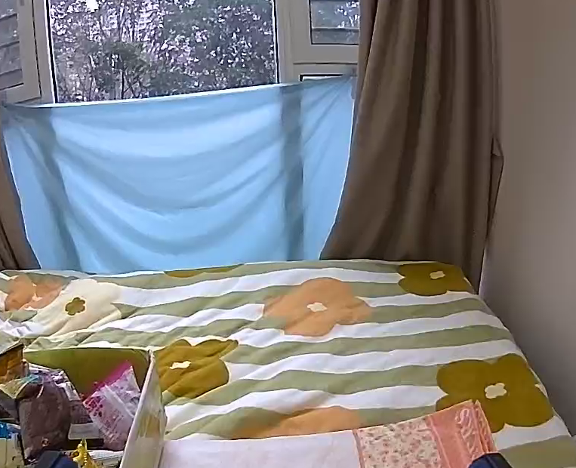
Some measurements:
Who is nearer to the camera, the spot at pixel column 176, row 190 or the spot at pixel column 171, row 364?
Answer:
the spot at pixel column 171, row 364
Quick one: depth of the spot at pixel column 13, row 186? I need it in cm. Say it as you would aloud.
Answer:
one hundred forty-four centimetres
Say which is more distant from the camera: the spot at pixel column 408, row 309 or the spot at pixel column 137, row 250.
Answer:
the spot at pixel column 137, row 250
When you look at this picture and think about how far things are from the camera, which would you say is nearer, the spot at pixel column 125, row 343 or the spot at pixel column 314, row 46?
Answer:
the spot at pixel column 125, row 343
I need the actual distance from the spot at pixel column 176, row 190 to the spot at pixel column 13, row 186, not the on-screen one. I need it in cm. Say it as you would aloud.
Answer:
fifty-nine centimetres
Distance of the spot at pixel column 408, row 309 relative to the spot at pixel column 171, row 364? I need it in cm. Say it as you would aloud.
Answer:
sixty centimetres
